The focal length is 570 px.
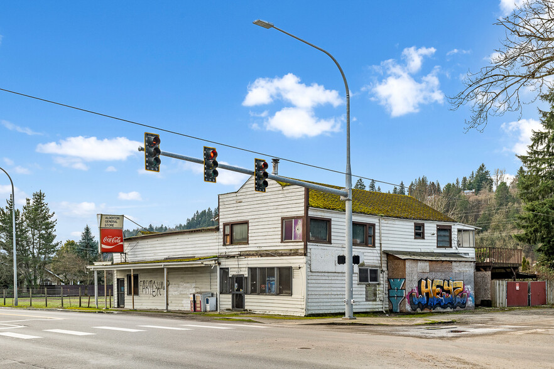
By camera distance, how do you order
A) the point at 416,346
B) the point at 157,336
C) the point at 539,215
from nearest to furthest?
1. the point at 416,346
2. the point at 157,336
3. the point at 539,215

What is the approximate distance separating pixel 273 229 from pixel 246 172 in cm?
973

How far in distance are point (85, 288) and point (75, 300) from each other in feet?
69.1

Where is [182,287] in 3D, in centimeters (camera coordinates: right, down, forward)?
(-569, 622, 3425)

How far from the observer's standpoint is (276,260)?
29.0 metres

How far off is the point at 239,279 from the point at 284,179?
36.4 feet

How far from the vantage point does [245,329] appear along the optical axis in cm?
1823

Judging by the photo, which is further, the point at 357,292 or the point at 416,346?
the point at 357,292

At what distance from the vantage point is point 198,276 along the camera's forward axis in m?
33.3

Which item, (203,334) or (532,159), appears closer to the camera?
(203,334)

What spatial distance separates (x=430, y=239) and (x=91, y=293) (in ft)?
180

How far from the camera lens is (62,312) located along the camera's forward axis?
1320 inches

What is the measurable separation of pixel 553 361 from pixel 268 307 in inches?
757

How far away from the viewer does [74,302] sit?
173 feet

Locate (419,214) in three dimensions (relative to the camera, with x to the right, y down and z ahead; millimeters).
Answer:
(8745, 1864, 34812)

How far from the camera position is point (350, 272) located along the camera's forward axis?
2380 centimetres

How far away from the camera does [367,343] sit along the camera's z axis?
45.7ft

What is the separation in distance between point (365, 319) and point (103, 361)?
14715 millimetres

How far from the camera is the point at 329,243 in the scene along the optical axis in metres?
29.0

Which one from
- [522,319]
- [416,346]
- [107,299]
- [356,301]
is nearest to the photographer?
[416,346]

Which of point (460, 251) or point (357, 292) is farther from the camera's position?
point (460, 251)

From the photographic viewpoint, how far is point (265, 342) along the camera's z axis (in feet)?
46.3

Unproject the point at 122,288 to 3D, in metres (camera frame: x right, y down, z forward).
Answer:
(-10.60, 7.16, 38.94)
